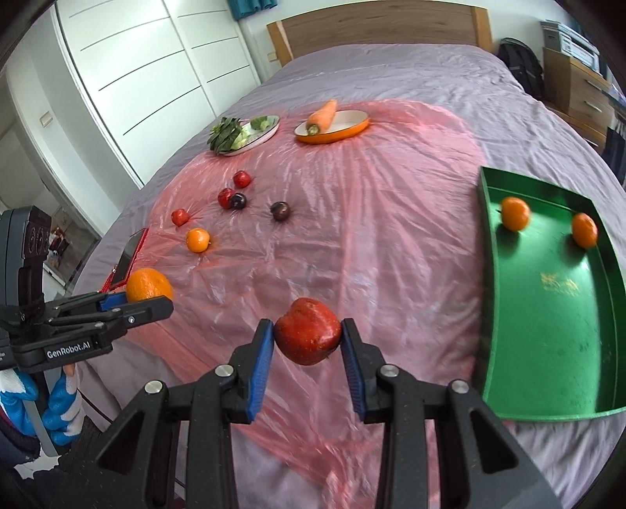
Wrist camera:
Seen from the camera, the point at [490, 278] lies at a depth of 167 mm.
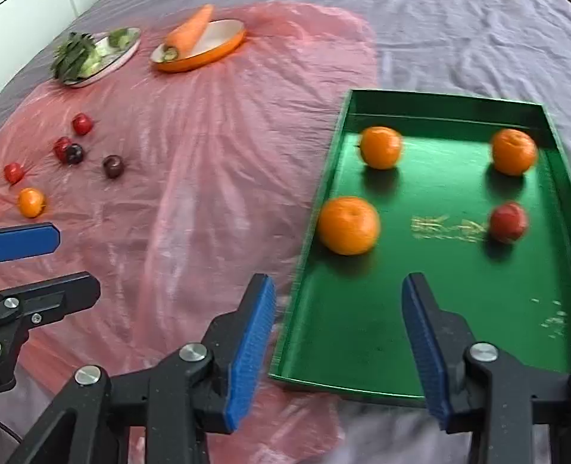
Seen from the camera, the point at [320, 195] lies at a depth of 286 mm.
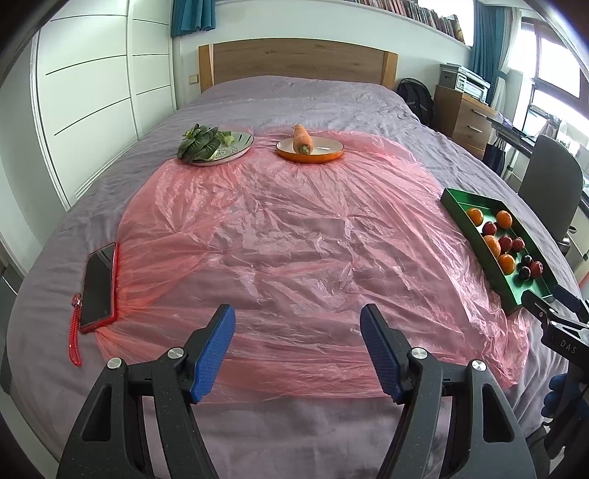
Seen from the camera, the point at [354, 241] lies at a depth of 308 mm.
